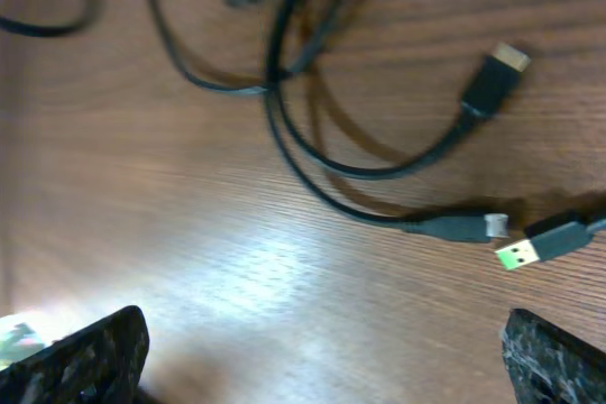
Q1. Measure the width of the small plug connector at (497, 79) from the image. Use a full sentence.
A1. From the image, the width of the small plug connector at (497, 79) is estimated at 1.5 centimetres.

